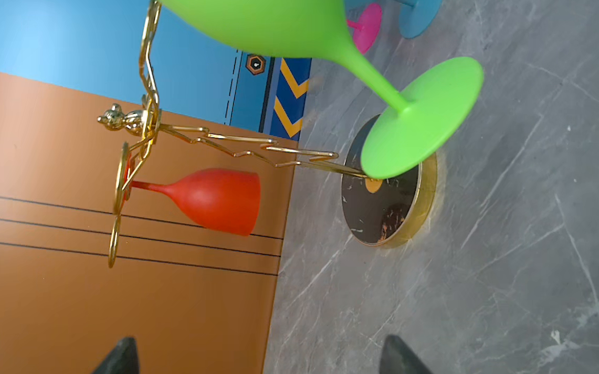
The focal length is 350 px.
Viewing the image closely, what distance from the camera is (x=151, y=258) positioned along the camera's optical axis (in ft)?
2.208

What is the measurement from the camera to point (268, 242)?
2.523 feet

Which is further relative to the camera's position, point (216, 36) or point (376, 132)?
point (376, 132)

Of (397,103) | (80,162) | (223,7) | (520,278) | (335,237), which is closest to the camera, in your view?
(223,7)

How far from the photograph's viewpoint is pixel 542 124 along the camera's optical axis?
0.296 meters

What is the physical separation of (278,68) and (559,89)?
0.558 metres

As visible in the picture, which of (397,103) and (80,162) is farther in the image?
(80,162)

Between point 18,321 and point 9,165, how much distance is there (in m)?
0.257

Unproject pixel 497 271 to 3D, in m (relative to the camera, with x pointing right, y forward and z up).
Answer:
(0.158, 0.314, -0.063)

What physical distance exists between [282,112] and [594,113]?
56.7 centimetres

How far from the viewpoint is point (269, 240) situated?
77.0 centimetres

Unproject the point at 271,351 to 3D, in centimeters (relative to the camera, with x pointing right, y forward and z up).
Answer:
(-6.1, 70.8, -29.4)

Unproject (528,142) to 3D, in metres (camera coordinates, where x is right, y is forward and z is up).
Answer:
(0.181, 0.304, 0.035)

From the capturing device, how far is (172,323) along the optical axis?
0.697 metres

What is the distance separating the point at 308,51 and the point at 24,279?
26.75 inches

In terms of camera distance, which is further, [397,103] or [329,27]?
[397,103]

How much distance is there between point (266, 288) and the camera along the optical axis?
77.3 centimetres

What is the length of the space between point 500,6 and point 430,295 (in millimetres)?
266

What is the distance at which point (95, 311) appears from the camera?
63.8cm

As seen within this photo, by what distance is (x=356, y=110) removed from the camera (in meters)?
0.549

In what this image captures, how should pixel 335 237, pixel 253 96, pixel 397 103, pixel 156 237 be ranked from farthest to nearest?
1. pixel 253 96
2. pixel 156 237
3. pixel 335 237
4. pixel 397 103

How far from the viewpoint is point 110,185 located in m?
0.634

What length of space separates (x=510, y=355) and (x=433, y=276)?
88 millimetres
